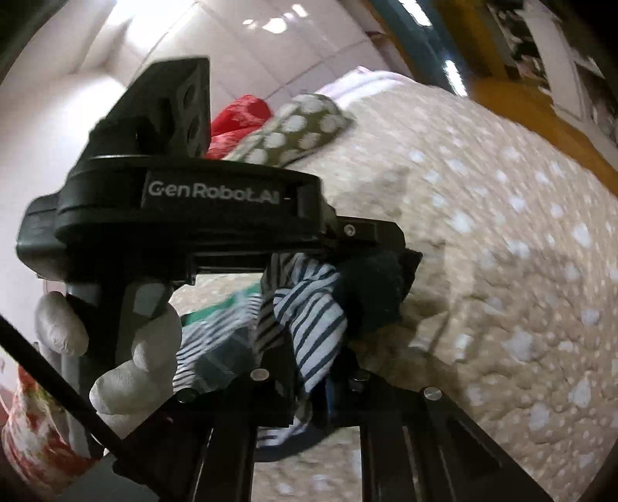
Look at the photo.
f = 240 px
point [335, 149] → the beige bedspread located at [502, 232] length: 30.9 cm.
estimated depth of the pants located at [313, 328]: 9.0 cm.
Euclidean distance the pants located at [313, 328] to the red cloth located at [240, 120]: 132.9 cm.
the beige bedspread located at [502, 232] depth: 10.5 cm.
